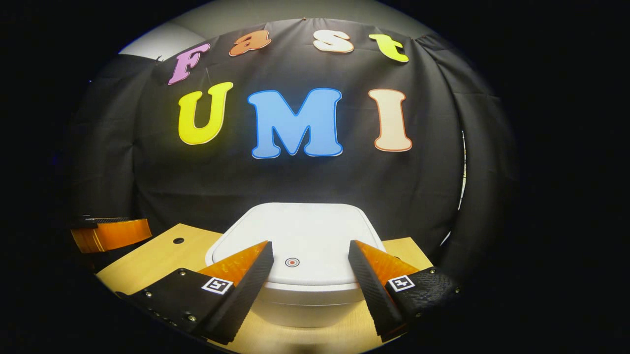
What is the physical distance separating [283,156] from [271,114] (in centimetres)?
17.9

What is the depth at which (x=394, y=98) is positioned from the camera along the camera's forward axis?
49.0cm

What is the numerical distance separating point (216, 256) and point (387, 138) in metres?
0.623

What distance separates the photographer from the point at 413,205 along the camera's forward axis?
58.3 centimetres

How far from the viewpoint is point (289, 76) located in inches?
18.50

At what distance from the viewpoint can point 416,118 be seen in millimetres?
505

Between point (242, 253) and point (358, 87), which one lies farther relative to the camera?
point (358, 87)

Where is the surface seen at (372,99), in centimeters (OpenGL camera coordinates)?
(22.7, 35.3, -49.6)

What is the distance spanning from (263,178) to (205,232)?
0.407 metres

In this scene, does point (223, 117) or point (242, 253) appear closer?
point (242, 253)

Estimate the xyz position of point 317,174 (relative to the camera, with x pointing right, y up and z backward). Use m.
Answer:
(0.014, 0.027, -0.563)

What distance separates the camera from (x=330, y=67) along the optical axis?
46.1 cm

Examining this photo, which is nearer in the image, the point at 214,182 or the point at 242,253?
the point at 242,253

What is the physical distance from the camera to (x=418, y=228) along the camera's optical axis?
1.963 ft

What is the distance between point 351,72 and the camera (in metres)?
0.467

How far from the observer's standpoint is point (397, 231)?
0.611m

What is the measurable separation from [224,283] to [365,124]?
0.603m
